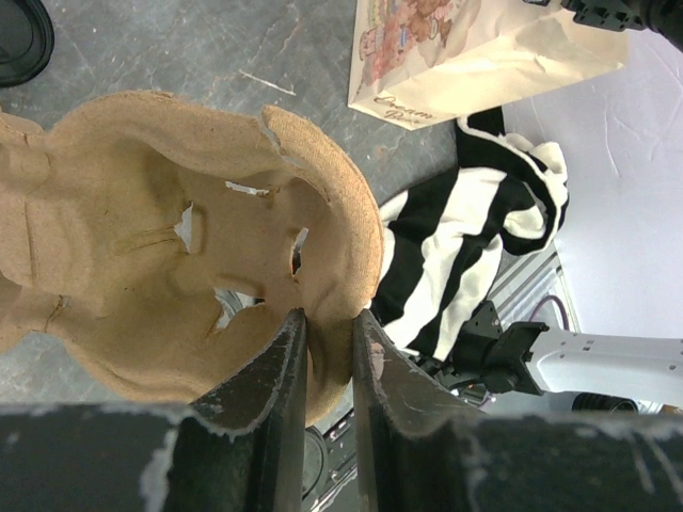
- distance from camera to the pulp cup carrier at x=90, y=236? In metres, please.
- about 0.143 m
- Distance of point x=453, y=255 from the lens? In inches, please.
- about 23.9 in
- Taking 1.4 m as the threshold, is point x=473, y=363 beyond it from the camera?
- no
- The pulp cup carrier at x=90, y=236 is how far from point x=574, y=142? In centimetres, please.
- about 74.5 cm
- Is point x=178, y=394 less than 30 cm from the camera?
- yes
